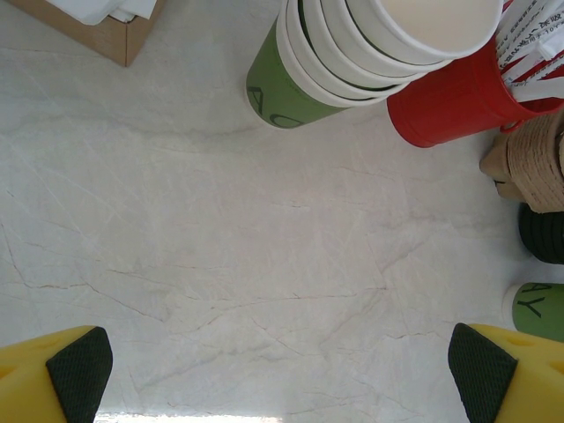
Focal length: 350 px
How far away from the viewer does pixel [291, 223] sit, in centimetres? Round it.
Approx. 30 cm
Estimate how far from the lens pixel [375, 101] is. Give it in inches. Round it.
Approx. 8 in
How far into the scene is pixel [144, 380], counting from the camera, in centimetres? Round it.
Approx. 25 cm
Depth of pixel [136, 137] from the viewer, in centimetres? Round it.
Approx. 26 cm
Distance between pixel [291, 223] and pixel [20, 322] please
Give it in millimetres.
Approx. 207 mm
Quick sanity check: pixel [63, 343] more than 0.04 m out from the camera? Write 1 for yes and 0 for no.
1
